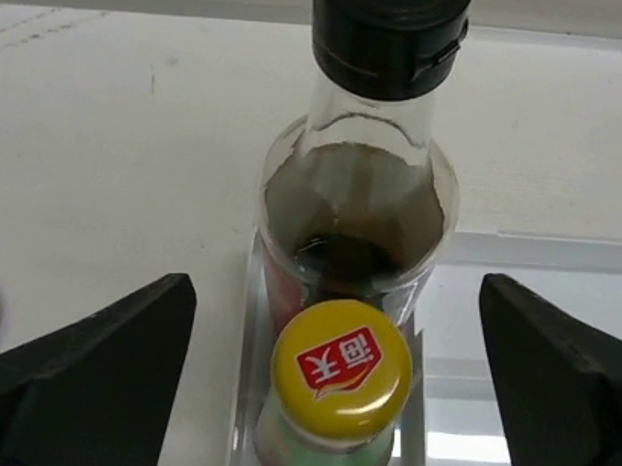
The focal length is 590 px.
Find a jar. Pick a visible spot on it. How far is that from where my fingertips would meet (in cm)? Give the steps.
Where the fingertips would meet: at (333, 288), depth ≈ 14.9 cm
Jar: at (342, 357), depth ≈ 13.8 cm
Ahead = object depth − fingertip depth = 13.8 − 14.9 = -1.1 cm
Right of the fingertips ≈ 0.2 cm
Down from the fingertips ≈ 1.5 cm
Distance = √(ahead² + right² + down²) = √((-1.1)² + 0.2² + 1.5²) = 1.9 cm
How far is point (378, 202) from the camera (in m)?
0.166
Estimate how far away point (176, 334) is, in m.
0.139
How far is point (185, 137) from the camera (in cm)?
39.2
